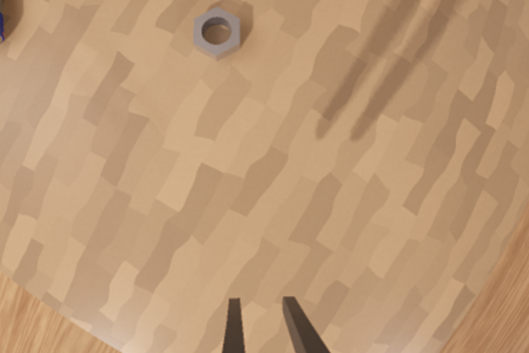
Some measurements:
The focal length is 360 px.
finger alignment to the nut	1.6 centimeters to the left / 10.1 centimeters up
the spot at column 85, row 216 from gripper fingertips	9.8 centimeters
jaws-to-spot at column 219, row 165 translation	1.3 centimeters to the left / 3.8 centimeters up / 5.7 centimeters forward
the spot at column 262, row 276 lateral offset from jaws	0.6 centimeters to the right
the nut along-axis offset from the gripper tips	5.2 centimeters
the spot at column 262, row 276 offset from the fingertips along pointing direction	5.6 centimeters
